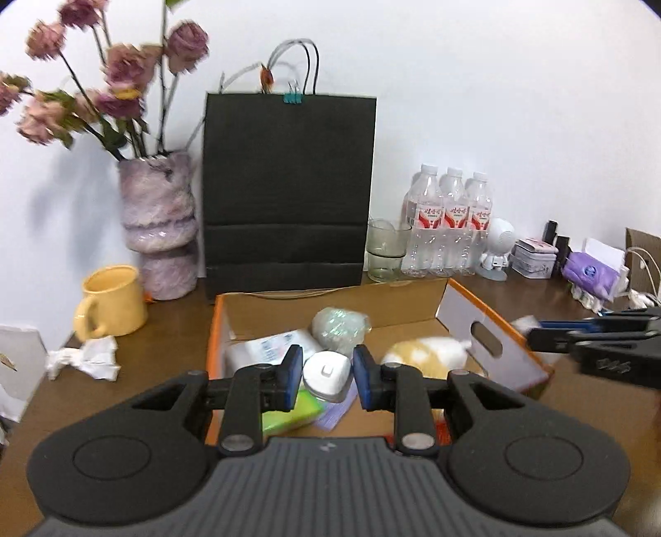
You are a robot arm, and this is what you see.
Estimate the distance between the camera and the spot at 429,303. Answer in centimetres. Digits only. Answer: 45.4
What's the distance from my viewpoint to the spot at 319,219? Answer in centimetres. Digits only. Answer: 46.4
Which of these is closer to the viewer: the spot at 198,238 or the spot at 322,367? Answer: spot at 322,367
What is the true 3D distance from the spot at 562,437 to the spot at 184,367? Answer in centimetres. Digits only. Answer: 37.9
